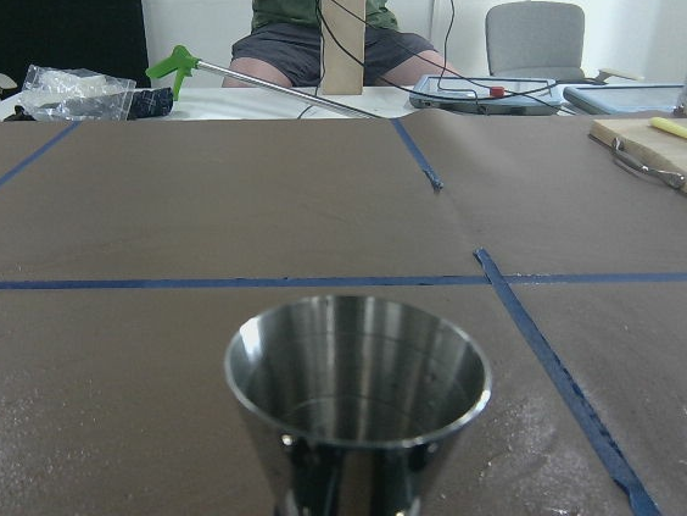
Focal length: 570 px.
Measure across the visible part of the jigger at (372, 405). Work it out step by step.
True size ≈ 7.5 cm
Endpoints: (239, 405), (484, 405)
Size in the image = 484 - 239 = 245 px
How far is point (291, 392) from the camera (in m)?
0.211
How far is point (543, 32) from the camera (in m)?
2.216
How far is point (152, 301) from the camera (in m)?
0.346
